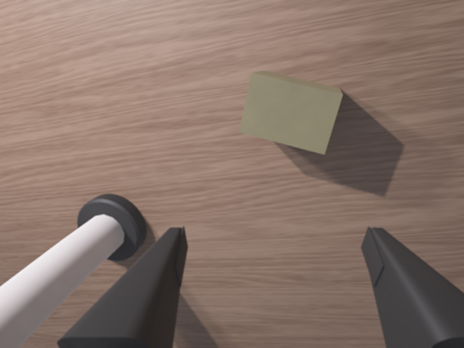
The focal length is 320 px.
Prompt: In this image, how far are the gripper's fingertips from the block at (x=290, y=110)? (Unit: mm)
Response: About 176 mm straight-line.

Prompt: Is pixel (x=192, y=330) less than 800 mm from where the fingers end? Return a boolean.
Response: true

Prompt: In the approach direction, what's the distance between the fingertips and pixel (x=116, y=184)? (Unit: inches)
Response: Looks like 9.0 in.

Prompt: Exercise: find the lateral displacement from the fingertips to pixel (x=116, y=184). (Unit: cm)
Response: Close to 18.0 cm left.

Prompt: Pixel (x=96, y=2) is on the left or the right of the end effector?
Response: Left!

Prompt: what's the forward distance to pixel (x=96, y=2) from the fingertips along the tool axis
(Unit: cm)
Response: About 30.3 cm, forward only.

